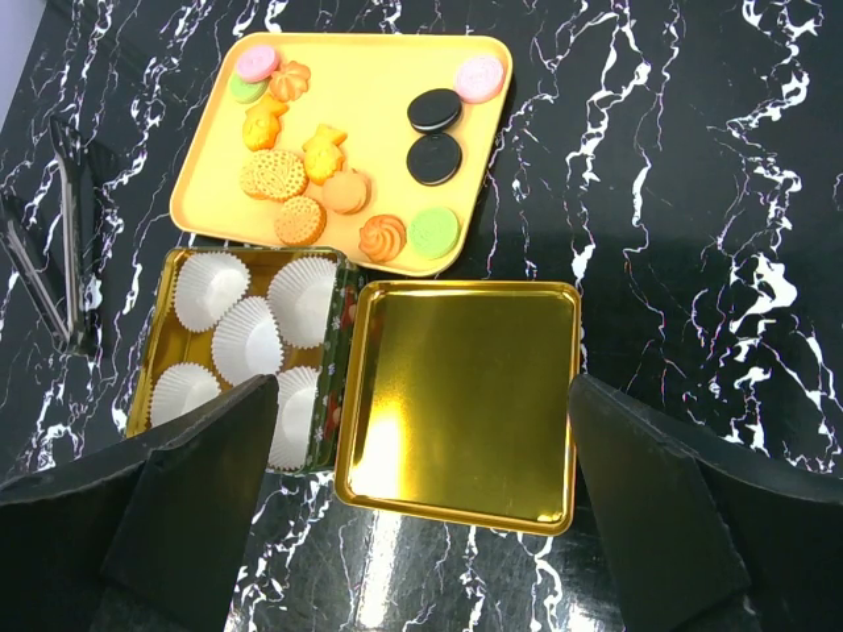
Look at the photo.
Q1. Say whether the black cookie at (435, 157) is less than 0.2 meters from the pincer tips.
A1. Nope.

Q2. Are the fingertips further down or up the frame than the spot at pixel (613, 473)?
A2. The fingertips are further up in the frame.

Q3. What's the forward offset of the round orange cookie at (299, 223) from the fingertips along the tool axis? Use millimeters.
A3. 278 millimeters more.

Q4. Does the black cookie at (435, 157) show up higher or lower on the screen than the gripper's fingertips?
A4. In the picture, the black cookie at (435, 157) appears higher than the gripper's fingertips.

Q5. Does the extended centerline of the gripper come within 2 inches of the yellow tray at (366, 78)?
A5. Nope.

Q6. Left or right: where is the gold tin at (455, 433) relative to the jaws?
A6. Right.

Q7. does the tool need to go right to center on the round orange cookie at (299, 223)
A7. Nope.

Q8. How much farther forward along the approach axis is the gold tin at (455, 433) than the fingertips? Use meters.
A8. About 0.101 meters along the axis.

